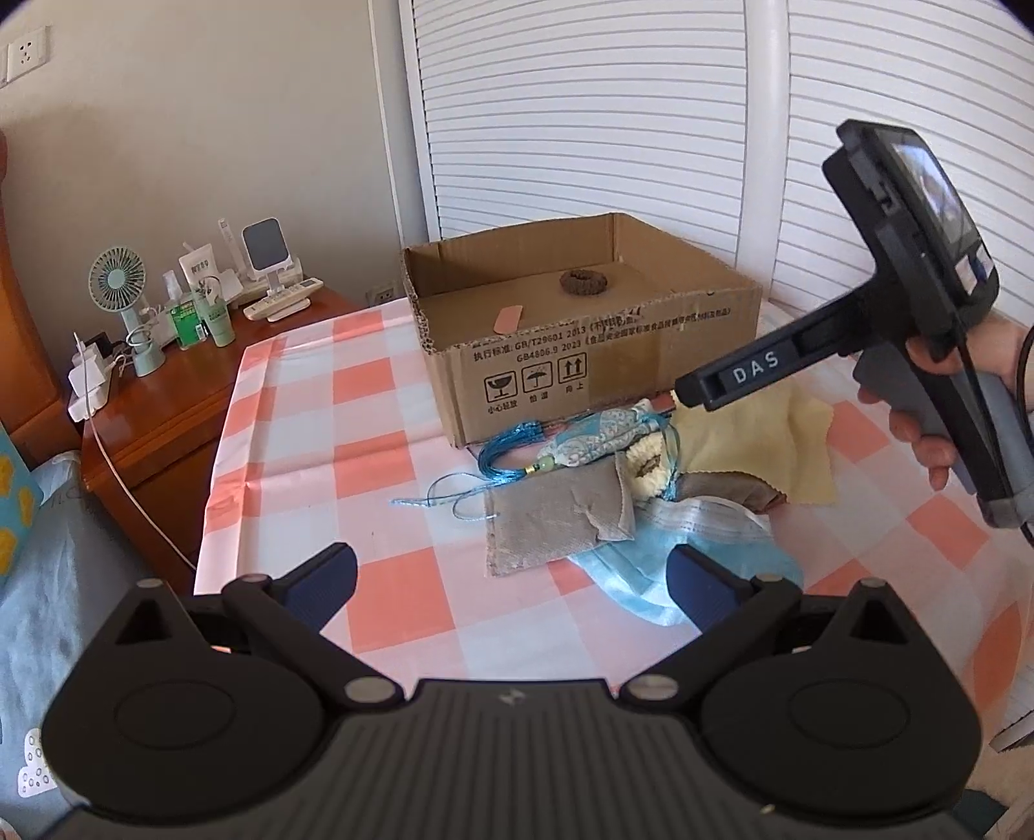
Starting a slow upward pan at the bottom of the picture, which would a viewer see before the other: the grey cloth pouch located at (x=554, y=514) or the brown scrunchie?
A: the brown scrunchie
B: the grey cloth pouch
B: the grey cloth pouch
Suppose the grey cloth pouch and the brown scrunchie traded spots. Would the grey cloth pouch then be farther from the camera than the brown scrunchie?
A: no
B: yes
B: yes
